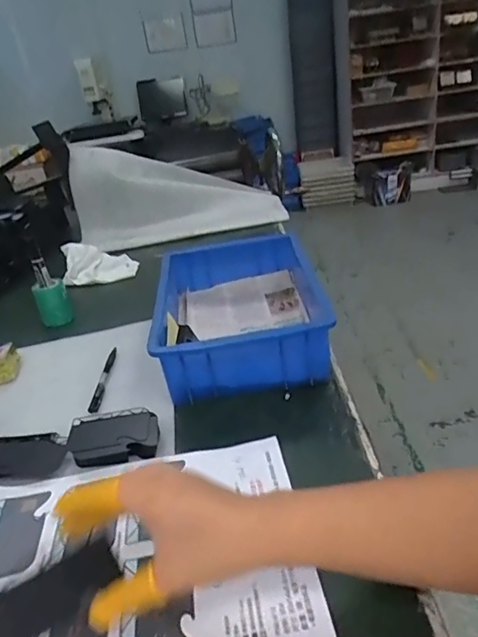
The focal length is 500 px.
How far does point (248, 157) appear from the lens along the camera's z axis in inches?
48.29

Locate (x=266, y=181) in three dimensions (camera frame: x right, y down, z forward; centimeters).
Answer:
(7.1, -35.3, 128.6)

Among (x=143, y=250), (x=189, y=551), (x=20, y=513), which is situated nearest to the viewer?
(x=189, y=551)

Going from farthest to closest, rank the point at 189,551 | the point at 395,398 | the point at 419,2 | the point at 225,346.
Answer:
the point at 419,2 > the point at 395,398 > the point at 225,346 > the point at 189,551

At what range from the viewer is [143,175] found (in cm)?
119.6

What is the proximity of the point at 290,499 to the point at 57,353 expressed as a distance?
0.462 meters

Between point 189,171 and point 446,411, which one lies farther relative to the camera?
point 446,411

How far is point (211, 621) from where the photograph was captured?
355mm

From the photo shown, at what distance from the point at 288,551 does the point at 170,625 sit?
11.5cm

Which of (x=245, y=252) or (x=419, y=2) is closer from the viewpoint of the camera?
(x=245, y=252)

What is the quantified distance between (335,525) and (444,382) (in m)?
1.647

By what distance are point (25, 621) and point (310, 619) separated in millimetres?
208

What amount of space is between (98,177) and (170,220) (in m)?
0.196

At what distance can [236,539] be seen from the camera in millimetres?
309

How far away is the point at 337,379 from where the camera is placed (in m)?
0.584

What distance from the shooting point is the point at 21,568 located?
15.96 inches

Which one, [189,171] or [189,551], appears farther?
[189,171]

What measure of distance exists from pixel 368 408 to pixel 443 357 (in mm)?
499

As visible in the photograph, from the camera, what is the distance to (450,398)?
1794 millimetres

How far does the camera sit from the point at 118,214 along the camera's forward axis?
3.812 ft

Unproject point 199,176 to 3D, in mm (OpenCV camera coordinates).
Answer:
(-97, -346, 1220)

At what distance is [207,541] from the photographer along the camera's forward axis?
30.6cm

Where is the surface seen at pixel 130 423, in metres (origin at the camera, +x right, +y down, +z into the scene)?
(-0.113, 0.110, 0.522)
